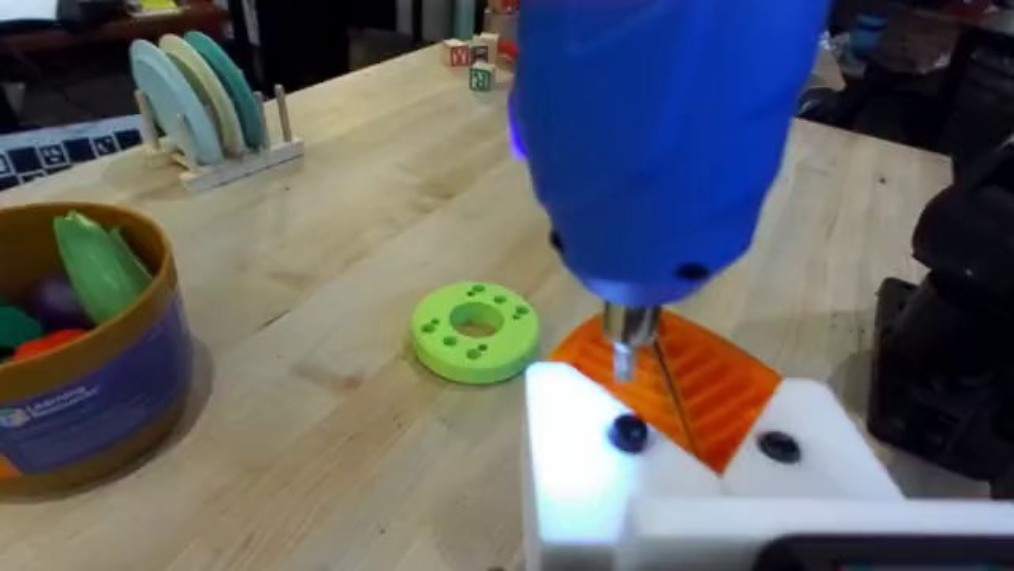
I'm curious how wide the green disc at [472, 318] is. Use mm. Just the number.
84
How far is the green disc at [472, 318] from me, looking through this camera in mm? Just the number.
415
